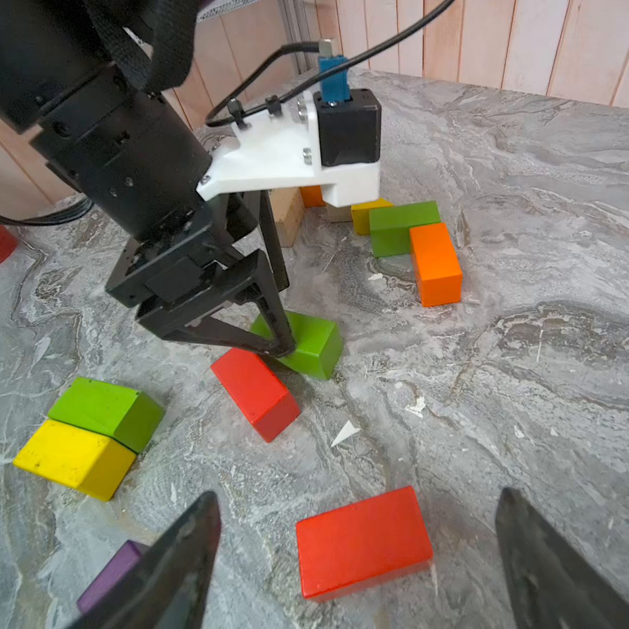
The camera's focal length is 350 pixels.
Determine whether the red block near 361,544 or the orange brick near 435,258 is closer to the camera.
the red block
What gripper opening do I need for the orange brick near 435,258? Give it in mm.
I'd estimate 33 millimeters.
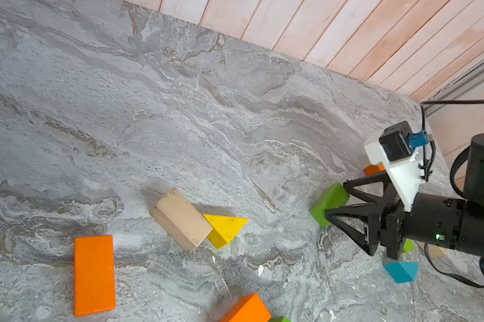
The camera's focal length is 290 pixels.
What gripper opening do I need for the tan block near 174,213? Give it in mm.
I'd estimate 36 millimeters.
